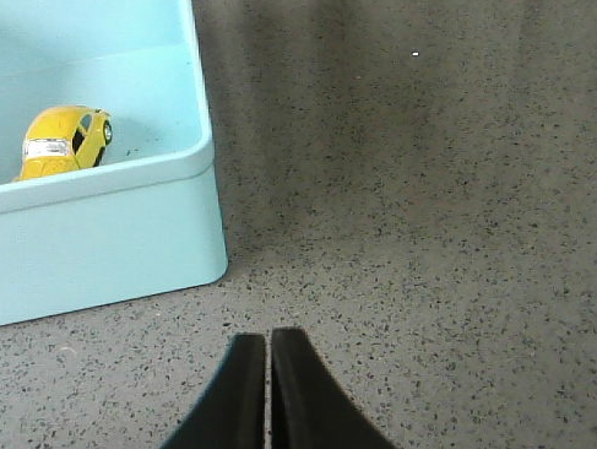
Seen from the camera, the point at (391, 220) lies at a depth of 372 millimetres.
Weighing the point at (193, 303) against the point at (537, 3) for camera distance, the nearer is the point at (193, 303).
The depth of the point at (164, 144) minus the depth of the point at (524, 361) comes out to 150 millimetres.
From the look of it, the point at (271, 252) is 362 millimetres from the camera.
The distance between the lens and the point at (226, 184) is 411 millimetres.
